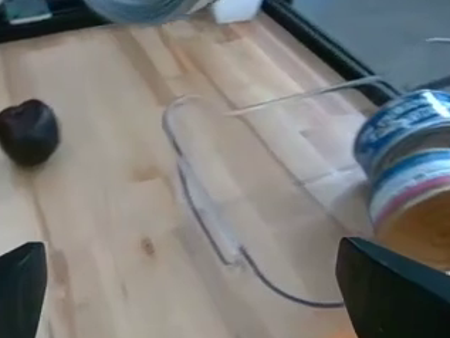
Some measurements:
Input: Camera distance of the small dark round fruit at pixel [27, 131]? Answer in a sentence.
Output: The camera sees the small dark round fruit at pixel [27, 131] at a depth of 383 mm.
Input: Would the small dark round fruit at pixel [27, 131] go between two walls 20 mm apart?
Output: No.
